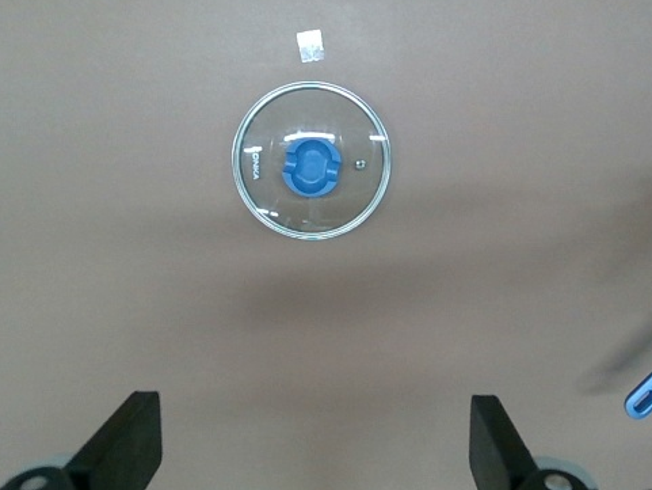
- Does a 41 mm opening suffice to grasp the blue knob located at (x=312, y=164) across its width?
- no
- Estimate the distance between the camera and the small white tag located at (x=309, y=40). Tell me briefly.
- Approximately 549 mm.
